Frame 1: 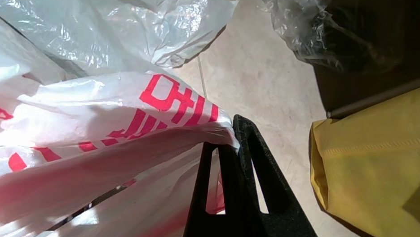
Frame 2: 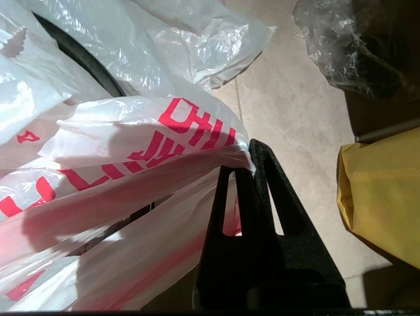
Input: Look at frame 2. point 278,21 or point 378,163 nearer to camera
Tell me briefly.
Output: That's point 378,163.
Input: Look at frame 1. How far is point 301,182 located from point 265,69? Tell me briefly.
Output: I get 20.4cm.
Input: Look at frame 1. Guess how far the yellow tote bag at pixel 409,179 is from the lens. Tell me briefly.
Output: I'd estimate 36.1cm.
